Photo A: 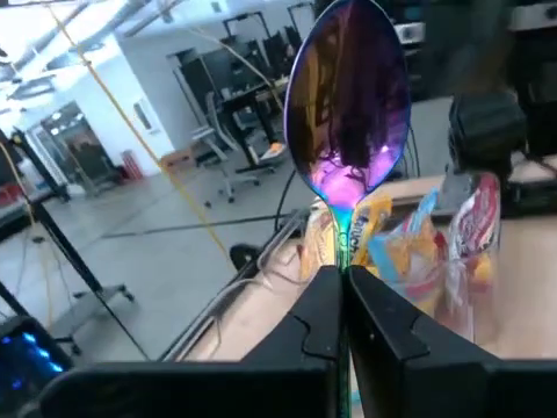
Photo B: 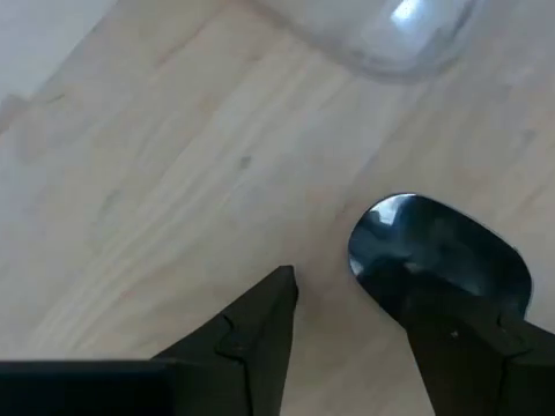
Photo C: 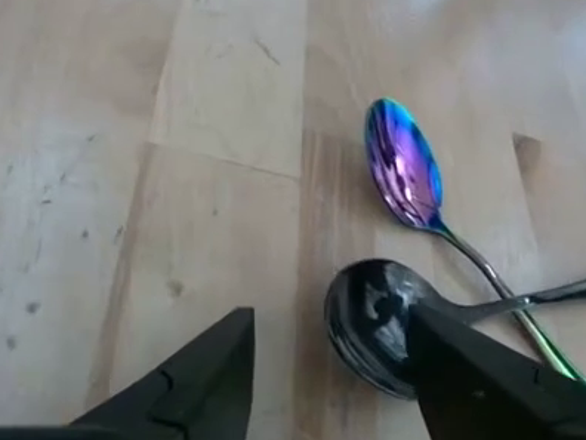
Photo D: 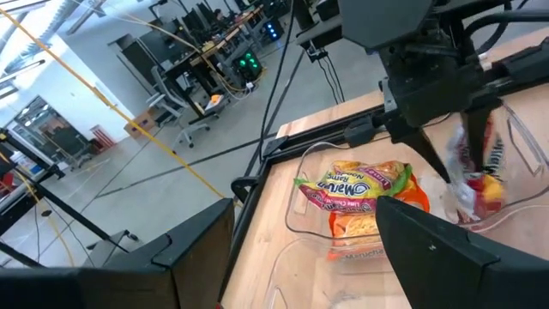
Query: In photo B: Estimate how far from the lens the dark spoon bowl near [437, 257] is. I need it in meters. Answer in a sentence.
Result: The dark spoon bowl near [437, 257] sits about 0.09 m away.
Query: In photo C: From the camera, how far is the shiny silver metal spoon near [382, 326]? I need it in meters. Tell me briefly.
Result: 0.11 m.
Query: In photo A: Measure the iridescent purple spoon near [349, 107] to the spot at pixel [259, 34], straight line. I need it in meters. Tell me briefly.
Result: Roughly 5.78 m.
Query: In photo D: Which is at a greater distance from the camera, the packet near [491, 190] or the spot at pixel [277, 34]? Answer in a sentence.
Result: It's the spot at pixel [277, 34].
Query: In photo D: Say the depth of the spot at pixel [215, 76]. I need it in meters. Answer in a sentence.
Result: It's 4.66 m away.
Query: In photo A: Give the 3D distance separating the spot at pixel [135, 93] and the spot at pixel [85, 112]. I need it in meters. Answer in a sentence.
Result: It's about 0.82 m.
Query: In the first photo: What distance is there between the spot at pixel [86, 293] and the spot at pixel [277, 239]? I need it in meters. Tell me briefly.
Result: Approximately 3.11 m.
